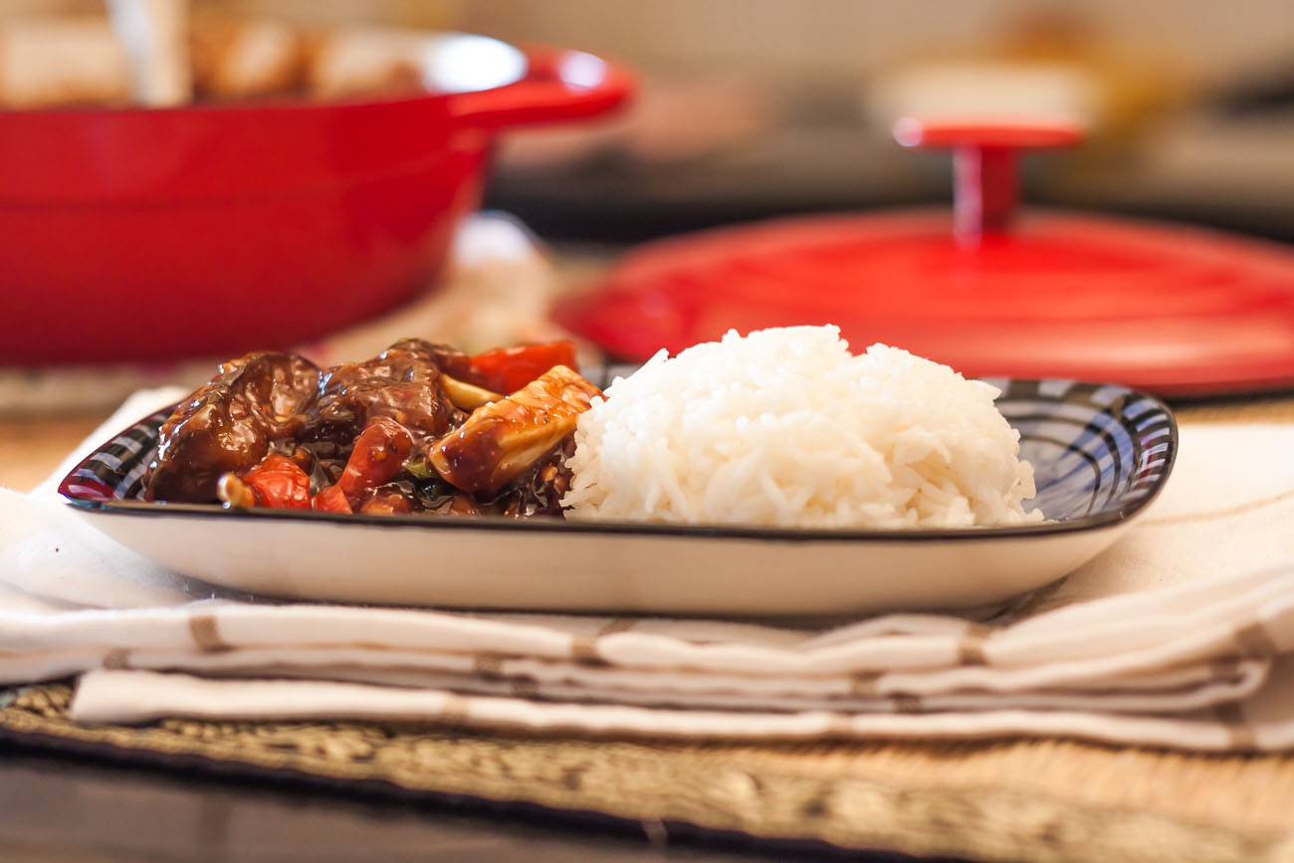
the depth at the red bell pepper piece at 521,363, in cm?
Maybe 46 cm.
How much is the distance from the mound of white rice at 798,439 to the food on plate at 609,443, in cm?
Around 4 cm, point to point.
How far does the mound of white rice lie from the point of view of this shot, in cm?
Somewhere near 39 cm.
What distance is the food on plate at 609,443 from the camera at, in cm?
40 cm from the camera.
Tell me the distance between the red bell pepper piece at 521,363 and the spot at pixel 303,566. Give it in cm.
Looks like 9 cm.
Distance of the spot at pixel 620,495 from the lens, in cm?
I'd say 40 cm.
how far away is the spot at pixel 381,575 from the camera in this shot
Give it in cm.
Maybe 39 cm.
